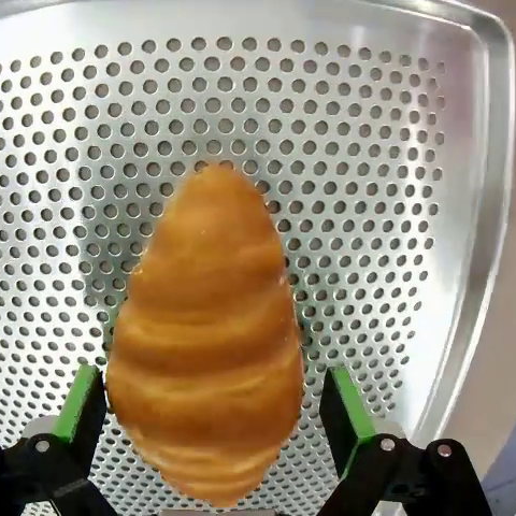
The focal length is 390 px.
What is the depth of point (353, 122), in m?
0.12
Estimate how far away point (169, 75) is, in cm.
11.7
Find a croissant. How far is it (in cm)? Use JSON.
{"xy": [205, 368], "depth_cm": 10.9}
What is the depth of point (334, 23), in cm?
11.0
